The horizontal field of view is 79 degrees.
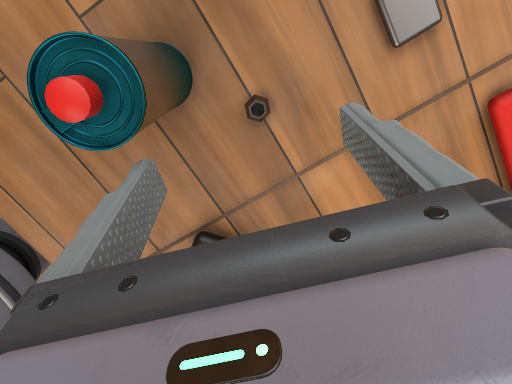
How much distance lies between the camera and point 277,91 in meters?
0.290

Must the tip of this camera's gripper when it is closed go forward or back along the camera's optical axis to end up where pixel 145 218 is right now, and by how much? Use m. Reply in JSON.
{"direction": "back", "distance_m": 0.028}

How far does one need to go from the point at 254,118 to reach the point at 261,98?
0.062 ft

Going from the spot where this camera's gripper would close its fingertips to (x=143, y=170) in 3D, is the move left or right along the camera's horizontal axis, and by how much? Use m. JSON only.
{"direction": "left", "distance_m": 0.056}

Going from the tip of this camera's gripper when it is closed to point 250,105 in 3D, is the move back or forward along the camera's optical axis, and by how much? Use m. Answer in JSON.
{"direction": "forward", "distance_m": 0.101}

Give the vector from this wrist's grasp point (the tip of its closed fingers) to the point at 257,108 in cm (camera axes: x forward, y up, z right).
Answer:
(11.2, 5.5, 0.6)

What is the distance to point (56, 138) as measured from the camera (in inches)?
12.03

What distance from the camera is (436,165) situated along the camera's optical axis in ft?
0.327

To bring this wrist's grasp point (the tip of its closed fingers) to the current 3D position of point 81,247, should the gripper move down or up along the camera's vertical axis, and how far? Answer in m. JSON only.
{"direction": "down", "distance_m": 0.044}

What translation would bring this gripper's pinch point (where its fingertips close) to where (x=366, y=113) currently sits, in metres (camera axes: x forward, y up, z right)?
(-0.030, 0.015, 0.059)

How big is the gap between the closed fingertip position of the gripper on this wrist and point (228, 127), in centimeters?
12.7

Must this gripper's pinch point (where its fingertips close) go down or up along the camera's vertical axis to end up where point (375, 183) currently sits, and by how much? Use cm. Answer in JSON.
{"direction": "down", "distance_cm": 2.0}

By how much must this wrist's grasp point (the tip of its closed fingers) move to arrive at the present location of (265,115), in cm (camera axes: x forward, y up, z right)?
(10.7, 4.7, 1.3)

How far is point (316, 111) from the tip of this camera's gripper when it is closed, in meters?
0.140

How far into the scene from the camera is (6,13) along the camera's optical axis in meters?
0.262

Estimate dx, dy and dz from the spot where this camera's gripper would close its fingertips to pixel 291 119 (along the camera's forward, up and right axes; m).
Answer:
(0.117, 0.046, 0.039)

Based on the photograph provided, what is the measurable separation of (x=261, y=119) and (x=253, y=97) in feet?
0.069

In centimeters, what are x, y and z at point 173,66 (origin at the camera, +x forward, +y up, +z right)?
(22.6, 9.1, -6.0)

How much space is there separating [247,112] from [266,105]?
0.019 m

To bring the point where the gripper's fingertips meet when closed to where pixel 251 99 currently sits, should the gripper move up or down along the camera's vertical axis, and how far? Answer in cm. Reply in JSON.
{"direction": "up", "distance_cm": 6.1}
